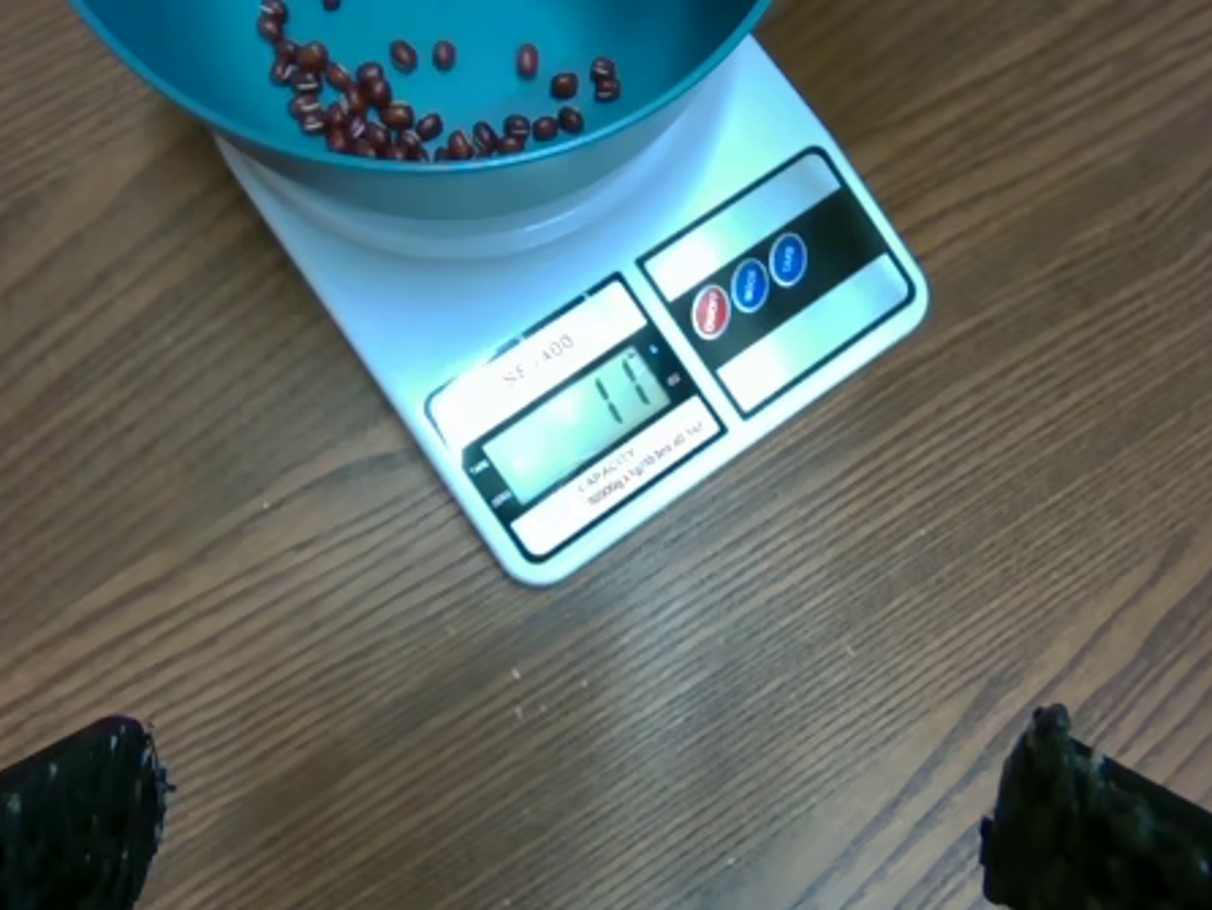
[INFO] breadth of the display: 2.0cm
[INFO] 3D dist the display @ (x=604, y=403) to the white scale @ (x=593, y=338): 1.9cm
[INFO] the white scale observed depth: 24.8cm
[INFO] length of the display: 5.1cm
[INFO] sensor-to-display distance: 24.8cm
